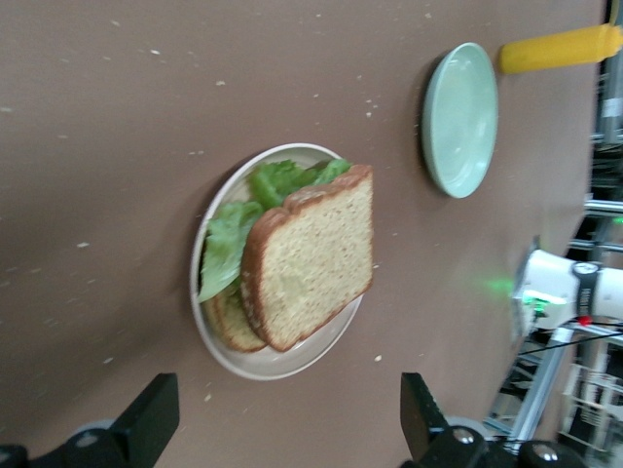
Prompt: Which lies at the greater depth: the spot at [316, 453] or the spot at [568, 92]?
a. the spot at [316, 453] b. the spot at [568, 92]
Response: b. the spot at [568, 92]

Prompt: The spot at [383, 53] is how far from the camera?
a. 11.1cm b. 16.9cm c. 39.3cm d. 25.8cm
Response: c. 39.3cm

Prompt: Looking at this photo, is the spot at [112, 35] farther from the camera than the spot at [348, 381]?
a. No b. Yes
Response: a. No

